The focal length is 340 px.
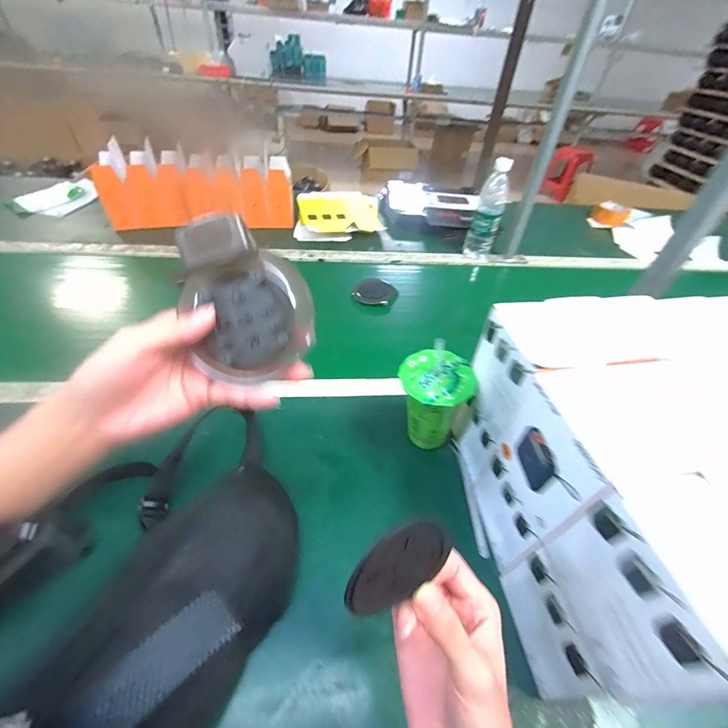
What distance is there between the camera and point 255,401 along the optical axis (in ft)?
0.728

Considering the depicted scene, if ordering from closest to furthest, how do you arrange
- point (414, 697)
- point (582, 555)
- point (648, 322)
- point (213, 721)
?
point (414, 697) < point (582, 555) < point (213, 721) < point (648, 322)

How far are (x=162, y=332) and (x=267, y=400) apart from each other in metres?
0.074

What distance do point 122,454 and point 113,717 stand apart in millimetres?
242

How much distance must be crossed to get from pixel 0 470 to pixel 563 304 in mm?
469

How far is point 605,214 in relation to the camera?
1053mm

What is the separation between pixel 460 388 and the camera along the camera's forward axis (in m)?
0.387

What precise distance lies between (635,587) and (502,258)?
784 mm

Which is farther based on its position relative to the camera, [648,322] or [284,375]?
[648,322]

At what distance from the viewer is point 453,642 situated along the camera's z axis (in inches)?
6.97

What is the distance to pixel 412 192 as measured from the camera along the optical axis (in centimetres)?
101.8

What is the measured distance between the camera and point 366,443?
0.477m

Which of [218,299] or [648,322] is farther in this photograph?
[648,322]

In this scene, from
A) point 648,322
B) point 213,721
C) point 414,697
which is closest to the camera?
point 414,697

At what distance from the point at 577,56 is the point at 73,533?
0.957m

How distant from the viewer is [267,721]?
0.286 m

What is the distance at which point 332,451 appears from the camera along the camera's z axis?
0.466 m

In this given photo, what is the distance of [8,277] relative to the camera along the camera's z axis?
76.3 centimetres

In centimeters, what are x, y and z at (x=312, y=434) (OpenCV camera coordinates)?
(-7.1, 9.8, 47.8)

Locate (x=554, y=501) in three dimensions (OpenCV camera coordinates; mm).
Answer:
(153, 110, 274)

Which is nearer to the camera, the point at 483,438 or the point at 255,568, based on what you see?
the point at 255,568

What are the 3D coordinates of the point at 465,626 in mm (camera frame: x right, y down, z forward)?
(62, 160, 208)

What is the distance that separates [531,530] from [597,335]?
7.64 inches
